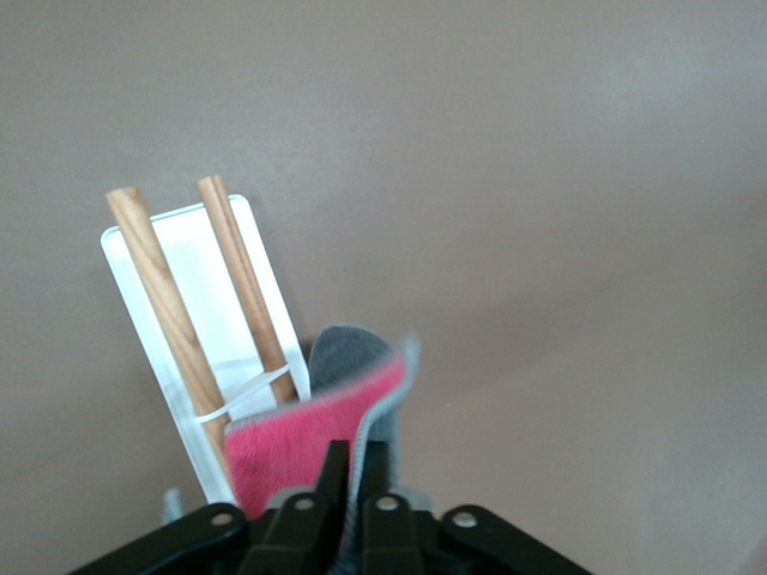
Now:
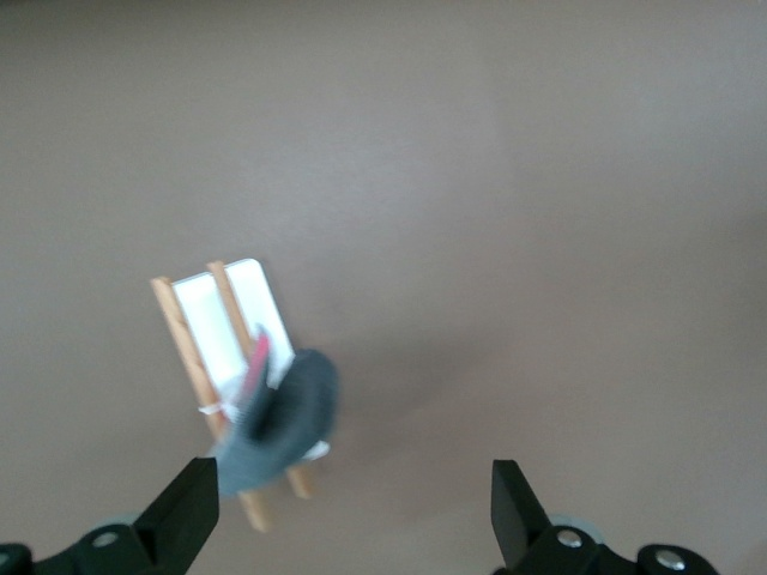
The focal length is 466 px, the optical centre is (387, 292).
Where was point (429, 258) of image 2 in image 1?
[466, 209]
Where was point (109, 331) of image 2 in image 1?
[0, 298]
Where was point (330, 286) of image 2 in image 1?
[344, 241]
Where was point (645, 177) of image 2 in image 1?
[683, 134]
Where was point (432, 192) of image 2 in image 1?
[470, 126]
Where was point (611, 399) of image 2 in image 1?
[649, 383]
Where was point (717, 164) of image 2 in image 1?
[745, 127]
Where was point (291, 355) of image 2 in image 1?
[292, 334]
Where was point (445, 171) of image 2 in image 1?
[485, 102]
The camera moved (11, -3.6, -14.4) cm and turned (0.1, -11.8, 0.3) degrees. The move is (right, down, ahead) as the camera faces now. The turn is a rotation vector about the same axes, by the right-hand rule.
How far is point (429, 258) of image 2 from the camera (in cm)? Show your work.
Same point in image 1: (466, 209)
Lens distortion: small
Without the rotation = (466, 209) rotated by (-0.1, 11.8, -0.3) degrees = (569, 204)
Parallax in x = 569 - 429 = 140 px
Pixels from centre = 569 - 387 = 182 px
Depth = (focal length * move right - pixels from centre * move ahead) / parallax = (466 * 11 - 182 * (-14.4)) / 140 = (5126 - (-2620.8)) / 140 = 7746.8 / 140 = 55.3 cm
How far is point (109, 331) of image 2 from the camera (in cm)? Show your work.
Same point in image 1: (0, 298)
Lens distortion: small
Without the rotation = (0, 298) rotated by (-0.1, 11.8, -0.3) degrees = (140, 300)
Parallax in x = 140 - 109 = 31 px
Pixels from centre = 140 - 387 = -247 px
Depth = (focal length * move right - pixels from centre * move ahead) / parallax = (466 * 11 - (-247) * (-14.4)) / 31 = (5126 - 3556.8) / 31 = 1569.2 / 31 = 50.6 cm
